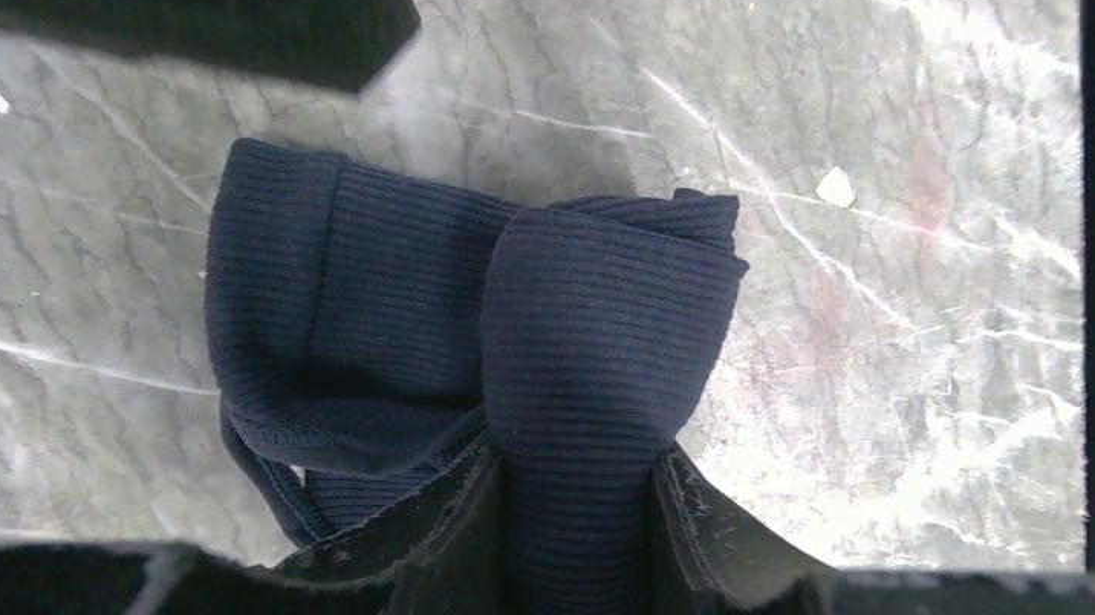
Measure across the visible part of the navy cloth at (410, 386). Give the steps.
Real span ≈ 8.9 cm
Endpoints: (209, 337), (663, 448)
Span in the image = √((663 − 209)² + (448 − 337)²) = 467 px
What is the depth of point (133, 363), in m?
0.142
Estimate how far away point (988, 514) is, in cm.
18.9
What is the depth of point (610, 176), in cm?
15.5
